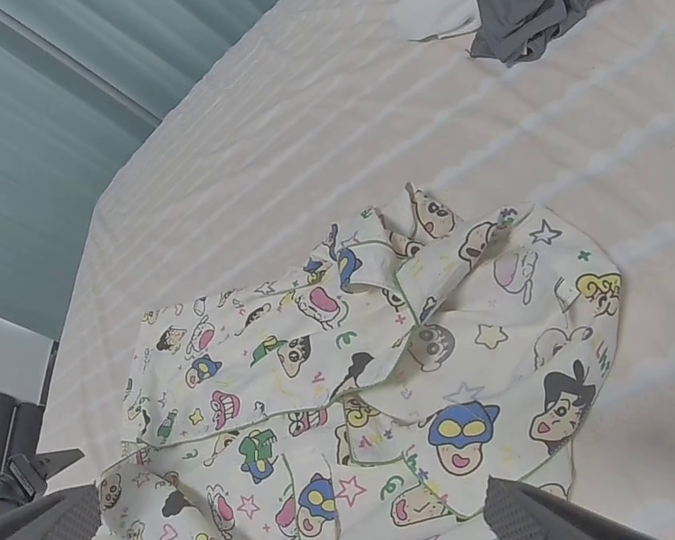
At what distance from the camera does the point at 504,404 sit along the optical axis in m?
0.235

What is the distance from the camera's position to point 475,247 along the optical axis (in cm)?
29.5

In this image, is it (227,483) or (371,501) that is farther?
(227,483)

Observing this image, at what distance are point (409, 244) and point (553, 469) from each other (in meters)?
0.192

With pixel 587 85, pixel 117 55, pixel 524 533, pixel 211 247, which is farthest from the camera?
pixel 117 55

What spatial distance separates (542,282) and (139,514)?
0.478 meters

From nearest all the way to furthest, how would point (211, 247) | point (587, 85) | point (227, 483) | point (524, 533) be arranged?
point (524, 533) < point (587, 85) < point (227, 483) < point (211, 247)

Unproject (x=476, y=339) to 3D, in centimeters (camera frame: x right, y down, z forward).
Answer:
(10.3, 5.0, 30.1)

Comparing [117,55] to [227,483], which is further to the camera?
[117,55]

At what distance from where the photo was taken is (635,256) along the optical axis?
0.828 feet

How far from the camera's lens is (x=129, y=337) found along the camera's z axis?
2.248ft

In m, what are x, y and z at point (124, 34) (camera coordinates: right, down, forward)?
(-0.741, -0.859, 1.253)

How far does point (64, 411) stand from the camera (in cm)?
75.2

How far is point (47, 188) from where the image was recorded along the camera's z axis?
1582 millimetres

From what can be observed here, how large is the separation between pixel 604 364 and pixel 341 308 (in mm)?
231

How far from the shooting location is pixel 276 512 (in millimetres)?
327

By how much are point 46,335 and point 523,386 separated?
112.07 inches

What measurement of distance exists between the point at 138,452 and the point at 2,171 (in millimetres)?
1682

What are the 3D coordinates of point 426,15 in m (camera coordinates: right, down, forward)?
(0.119, -0.317, 0.476)

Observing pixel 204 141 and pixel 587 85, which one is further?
pixel 204 141

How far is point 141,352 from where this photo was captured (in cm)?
62.6

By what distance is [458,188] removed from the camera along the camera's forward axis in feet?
1.232

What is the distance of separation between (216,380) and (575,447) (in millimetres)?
378
